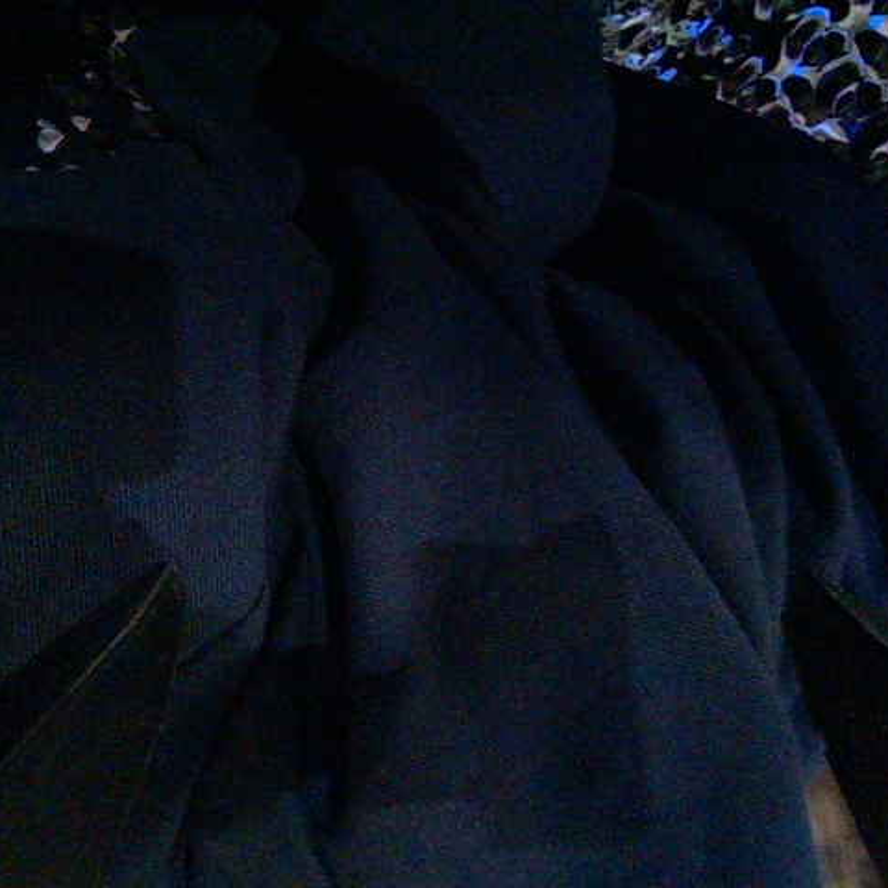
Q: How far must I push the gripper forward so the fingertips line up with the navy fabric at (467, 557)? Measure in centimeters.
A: Approximately 2.8 cm.
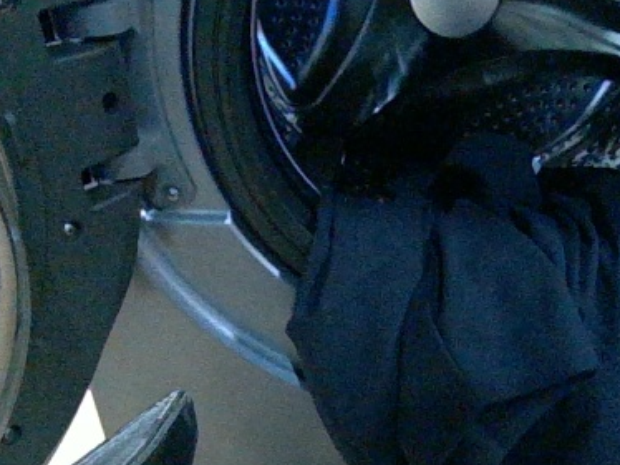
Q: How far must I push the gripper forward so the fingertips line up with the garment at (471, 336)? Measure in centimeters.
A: Approximately 27.5 cm.
